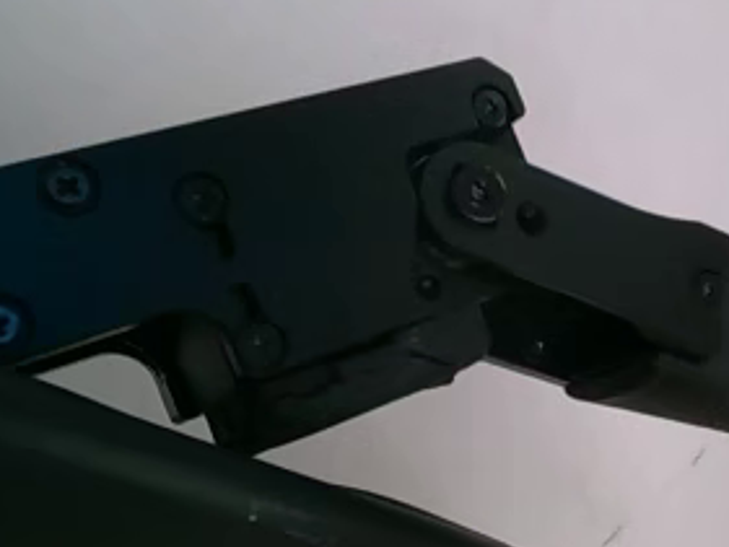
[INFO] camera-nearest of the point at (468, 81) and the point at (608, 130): the point at (468, 81)
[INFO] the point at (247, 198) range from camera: 8.0 centimetres
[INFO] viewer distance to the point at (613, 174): 29.9 centimetres
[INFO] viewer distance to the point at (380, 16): 23.4 centimetres
